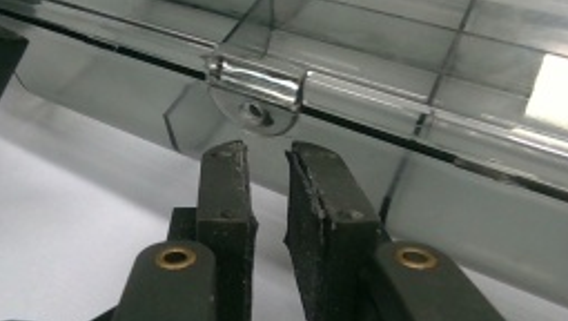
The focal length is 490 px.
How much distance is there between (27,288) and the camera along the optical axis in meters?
0.122

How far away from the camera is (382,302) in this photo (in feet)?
0.211

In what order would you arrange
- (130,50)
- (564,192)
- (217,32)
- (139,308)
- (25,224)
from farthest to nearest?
(217,32) > (25,224) > (130,50) > (564,192) > (139,308)

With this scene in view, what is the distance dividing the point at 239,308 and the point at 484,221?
4.6cm

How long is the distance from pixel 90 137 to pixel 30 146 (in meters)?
0.020

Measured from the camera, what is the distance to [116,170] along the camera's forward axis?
145 mm

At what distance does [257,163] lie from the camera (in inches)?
4.20

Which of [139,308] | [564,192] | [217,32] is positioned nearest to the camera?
[139,308]

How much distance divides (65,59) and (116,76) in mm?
21

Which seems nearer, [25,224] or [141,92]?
[141,92]

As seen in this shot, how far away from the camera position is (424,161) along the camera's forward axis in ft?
0.271

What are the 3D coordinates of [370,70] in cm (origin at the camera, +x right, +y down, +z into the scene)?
(2.7, -2.8, 15.5)

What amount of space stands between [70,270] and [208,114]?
6.2 centimetres

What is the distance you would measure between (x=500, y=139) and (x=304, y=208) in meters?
0.032

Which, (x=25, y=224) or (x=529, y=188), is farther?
(x=25, y=224)

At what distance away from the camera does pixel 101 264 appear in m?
0.126

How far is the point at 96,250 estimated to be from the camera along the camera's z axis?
0.423 feet

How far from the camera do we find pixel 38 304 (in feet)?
0.392

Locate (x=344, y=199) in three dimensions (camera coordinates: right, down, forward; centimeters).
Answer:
(0.9, 0.6, 7.5)

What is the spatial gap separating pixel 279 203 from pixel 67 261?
6.0 cm

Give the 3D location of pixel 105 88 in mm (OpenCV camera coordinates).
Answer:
(-44, -18, 116)

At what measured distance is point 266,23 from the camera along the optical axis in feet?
0.529

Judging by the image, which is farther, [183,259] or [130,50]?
[130,50]
